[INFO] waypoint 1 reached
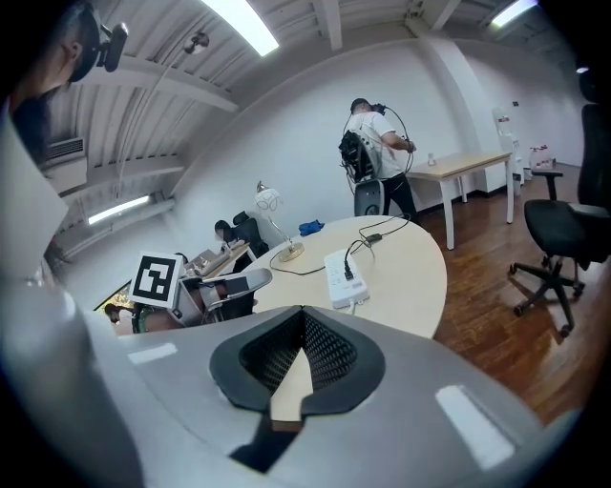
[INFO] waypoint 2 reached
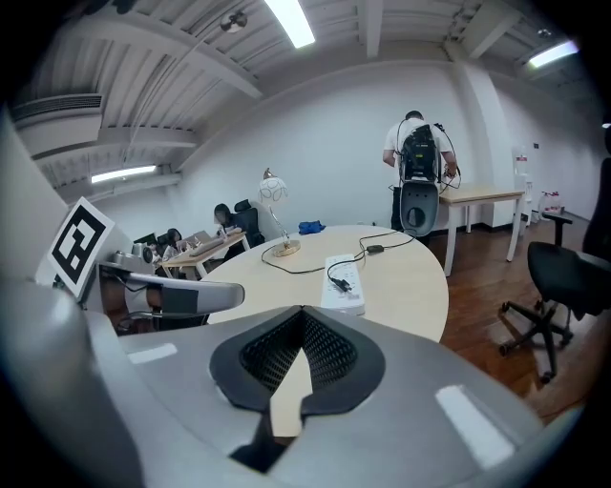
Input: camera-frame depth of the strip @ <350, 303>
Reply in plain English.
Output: Looking through the camera, the strip @ <350, 303> is about 25.4 centimeters away.
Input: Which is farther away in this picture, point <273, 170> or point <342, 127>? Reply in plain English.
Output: Comparing point <273, 170> with point <342, 127>, the object at greater depth is point <273, 170>.
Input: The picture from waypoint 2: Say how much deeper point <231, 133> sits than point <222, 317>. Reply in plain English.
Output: From the viewpoint, point <231, 133> is farther than point <222, 317> by approximately 154.2 centimeters.
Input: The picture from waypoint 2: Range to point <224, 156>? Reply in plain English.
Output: The range from the camera to point <224, 156> is 202.5 centimeters.
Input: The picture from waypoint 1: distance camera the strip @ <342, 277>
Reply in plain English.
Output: The strip @ <342, 277> sits 35.5 centimeters from the camera.
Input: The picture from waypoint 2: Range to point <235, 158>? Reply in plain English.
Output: Point <235, 158> is at a depth of 198.8 centimeters.
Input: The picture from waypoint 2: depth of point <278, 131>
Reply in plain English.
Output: The distance between the lens and point <278, 131> is 169.2 centimeters.
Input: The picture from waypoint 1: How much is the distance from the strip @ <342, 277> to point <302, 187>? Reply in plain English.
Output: Between the strip @ <342, 277> and point <302, 187>, the distance is 171.1 centimeters.
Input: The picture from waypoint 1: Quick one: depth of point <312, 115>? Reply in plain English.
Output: The distance from the camera to point <312, 115> is 147.2 centimeters.
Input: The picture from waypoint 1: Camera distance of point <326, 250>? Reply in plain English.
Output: Point <326, 250> has a depth from the camera of 60.1 centimeters.
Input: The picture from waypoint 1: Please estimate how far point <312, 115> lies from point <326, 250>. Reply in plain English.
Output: In the real scene, point <312, 115> and point <326, 250> are separated by 184.2 centimeters, point to point.
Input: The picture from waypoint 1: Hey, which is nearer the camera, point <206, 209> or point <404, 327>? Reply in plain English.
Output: Between point <206, 209> and point <404, 327>, the one more in the foreground is point <404, 327>.
